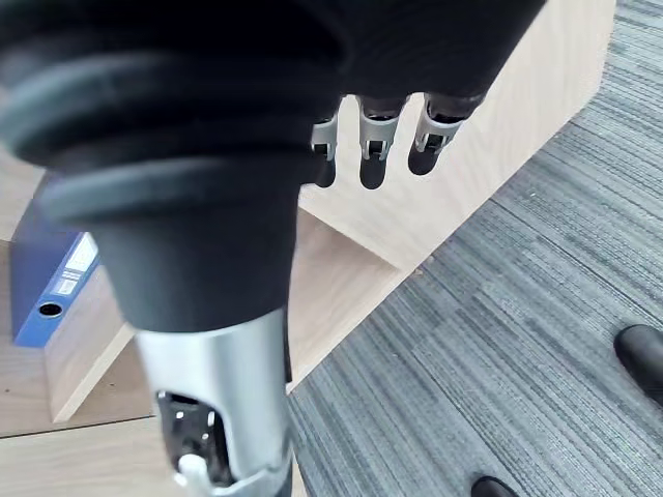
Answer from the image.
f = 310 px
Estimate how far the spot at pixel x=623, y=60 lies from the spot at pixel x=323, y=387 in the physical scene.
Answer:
84.4 cm
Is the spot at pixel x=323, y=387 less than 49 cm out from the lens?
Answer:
No
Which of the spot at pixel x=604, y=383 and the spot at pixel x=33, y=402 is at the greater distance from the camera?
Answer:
The spot at pixel x=604, y=383
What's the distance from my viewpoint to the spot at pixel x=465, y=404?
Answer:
54.9 cm
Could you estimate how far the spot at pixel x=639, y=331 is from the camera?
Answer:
43.9 cm
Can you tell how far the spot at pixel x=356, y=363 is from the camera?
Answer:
67.5 cm
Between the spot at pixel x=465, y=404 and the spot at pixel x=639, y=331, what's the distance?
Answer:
27.6 cm
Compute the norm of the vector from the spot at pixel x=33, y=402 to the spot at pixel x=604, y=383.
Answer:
77.5 cm
